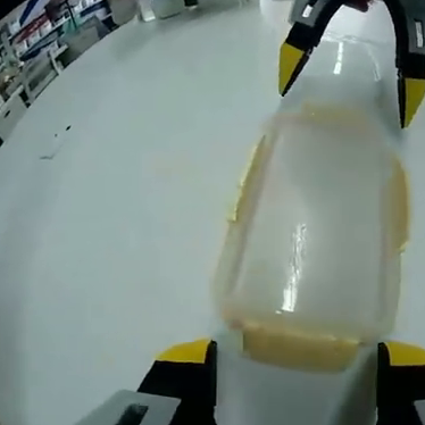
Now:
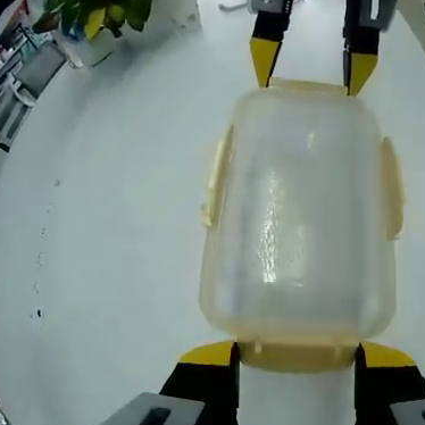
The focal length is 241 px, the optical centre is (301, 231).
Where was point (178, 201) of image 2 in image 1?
[259, 45]
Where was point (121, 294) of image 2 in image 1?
[191, 79]
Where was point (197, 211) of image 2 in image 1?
[274, 48]
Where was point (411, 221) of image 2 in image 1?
hidden
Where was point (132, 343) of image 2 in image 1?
[187, 100]
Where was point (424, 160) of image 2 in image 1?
out of view
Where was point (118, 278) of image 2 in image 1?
[193, 73]
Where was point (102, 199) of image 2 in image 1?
[187, 50]
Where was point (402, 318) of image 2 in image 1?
[424, 104]
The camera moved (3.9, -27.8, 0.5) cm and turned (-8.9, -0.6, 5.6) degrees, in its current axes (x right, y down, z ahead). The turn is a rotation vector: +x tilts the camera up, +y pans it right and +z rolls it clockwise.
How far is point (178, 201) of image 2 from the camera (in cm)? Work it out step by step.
Match in image 1: (259, 45)
Lens distortion: too large to triangulate
Depth ≈ 22.5 cm
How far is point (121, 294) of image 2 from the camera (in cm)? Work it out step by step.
Match in image 1: (191, 79)
Lens distortion: too large to triangulate
Depth ≈ 19.8 cm
